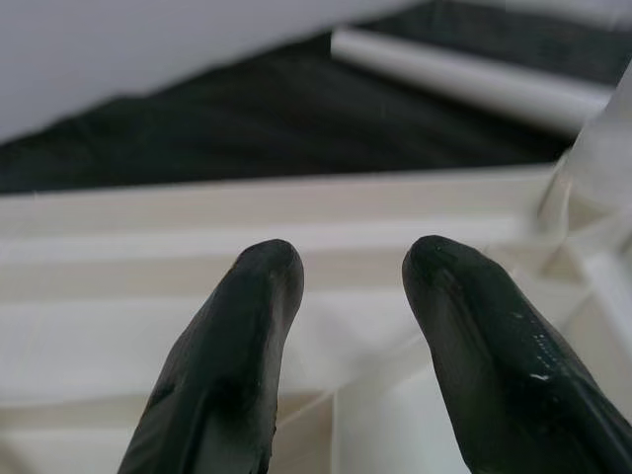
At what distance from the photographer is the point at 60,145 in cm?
28.8

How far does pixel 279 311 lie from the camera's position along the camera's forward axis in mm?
77

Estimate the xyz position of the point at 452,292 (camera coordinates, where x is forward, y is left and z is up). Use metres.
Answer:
(0.073, -0.024, -0.010)

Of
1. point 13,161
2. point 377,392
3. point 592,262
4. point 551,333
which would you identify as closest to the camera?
point 551,333

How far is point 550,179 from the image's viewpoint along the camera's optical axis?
0.738 ft

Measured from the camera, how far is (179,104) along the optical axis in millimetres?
328

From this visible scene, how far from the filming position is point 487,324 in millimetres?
62

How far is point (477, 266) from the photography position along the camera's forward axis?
0.073 m

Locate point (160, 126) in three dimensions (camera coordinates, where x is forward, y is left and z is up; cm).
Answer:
(30.7, 12.4, 8.5)

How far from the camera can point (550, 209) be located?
0.711 ft

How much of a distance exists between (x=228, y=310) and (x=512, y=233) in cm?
18.4

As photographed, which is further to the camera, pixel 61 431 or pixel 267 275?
pixel 61 431

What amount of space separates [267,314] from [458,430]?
0.039 metres

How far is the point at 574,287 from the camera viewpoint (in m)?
0.189

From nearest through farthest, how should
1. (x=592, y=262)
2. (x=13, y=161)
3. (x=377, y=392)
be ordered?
(x=377, y=392)
(x=592, y=262)
(x=13, y=161)

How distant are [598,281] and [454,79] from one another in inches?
8.01

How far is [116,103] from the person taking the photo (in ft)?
1.036

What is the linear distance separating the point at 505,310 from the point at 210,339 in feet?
0.152

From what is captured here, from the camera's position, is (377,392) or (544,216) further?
(544,216)

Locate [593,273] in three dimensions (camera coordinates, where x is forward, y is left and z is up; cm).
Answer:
(19.3, -13.3, -1.8)
